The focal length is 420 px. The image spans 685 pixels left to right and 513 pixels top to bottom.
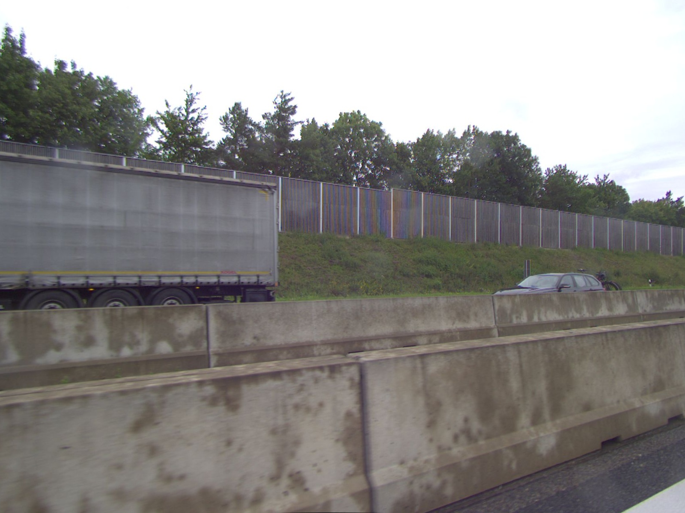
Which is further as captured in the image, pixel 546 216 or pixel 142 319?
pixel 546 216

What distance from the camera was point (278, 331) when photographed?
6.50 meters

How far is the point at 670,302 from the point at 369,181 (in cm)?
3397

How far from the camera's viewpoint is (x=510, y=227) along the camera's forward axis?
5200 centimetres

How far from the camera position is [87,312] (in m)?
5.17

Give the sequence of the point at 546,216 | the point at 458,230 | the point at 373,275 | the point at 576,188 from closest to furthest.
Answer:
the point at 373,275 < the point at 458,230 < the point at 546,216 < the point at 576,188

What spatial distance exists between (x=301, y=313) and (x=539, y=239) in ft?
180

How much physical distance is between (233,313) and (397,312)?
3.05 meters

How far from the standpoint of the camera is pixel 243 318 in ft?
20.3

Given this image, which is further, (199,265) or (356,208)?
(356,208)

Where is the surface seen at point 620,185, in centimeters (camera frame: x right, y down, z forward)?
(4370, -1071, 6734)

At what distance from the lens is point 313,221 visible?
13126mm

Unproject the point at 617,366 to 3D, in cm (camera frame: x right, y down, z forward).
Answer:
(253, 97, 393)

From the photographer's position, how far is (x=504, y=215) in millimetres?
51373

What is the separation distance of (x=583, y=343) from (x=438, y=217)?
43011mm

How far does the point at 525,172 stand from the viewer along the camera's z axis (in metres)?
50.7

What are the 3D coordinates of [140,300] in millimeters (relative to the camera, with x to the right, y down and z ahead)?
(-2671, 564, 5504)

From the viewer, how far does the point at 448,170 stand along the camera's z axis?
1831 inches

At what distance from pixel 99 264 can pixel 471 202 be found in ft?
144

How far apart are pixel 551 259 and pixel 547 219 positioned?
865 centimetres

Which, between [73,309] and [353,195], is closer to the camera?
[73,309]

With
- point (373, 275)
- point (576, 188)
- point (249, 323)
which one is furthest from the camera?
point (576, 188)

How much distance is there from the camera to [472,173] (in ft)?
159
